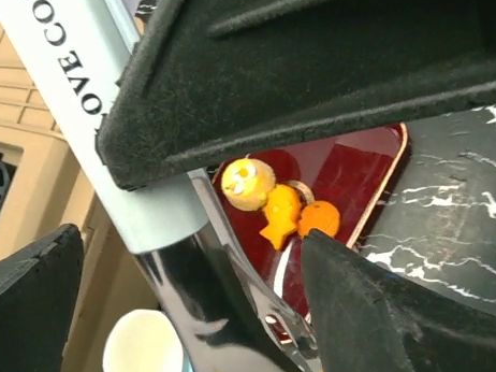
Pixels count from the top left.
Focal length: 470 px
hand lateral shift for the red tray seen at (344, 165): right by 14.6 centimetres
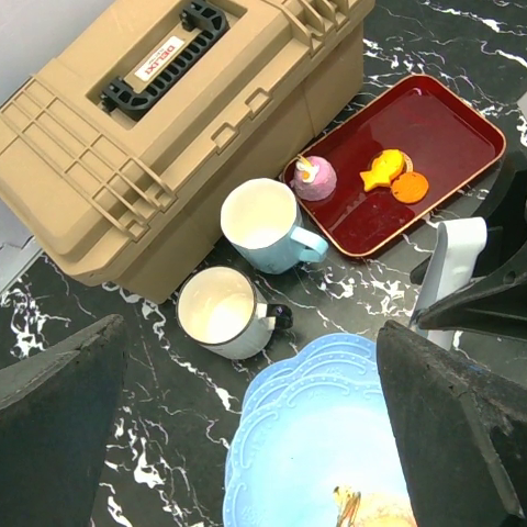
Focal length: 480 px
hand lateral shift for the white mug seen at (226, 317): left by 3.0 centimetres
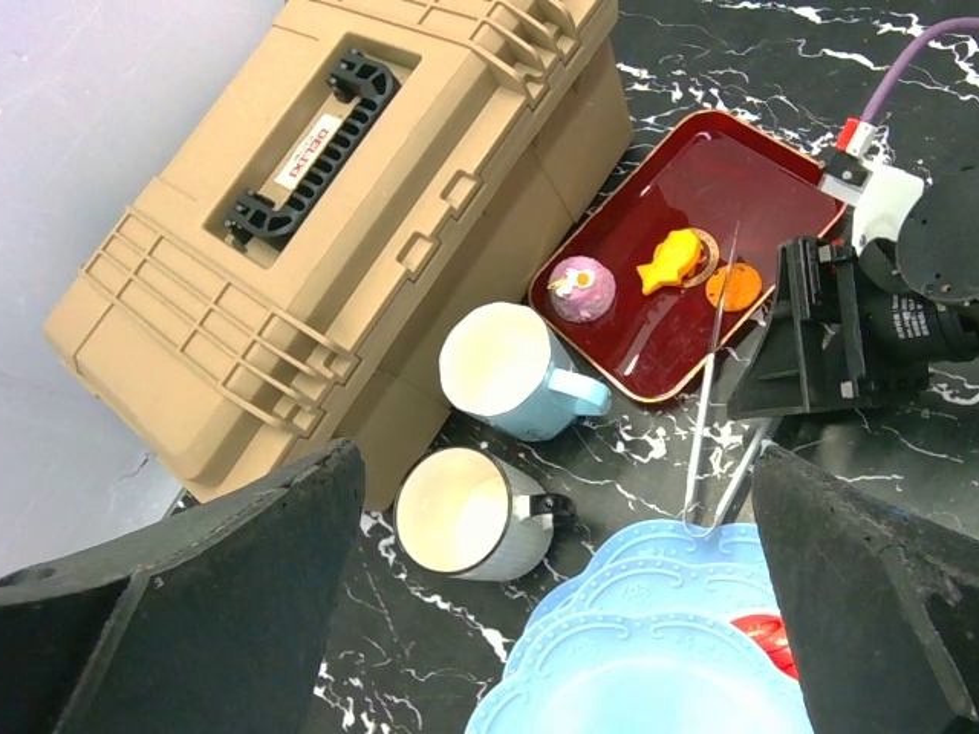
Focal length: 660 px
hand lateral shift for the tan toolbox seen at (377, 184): left by 11.2 centimetres
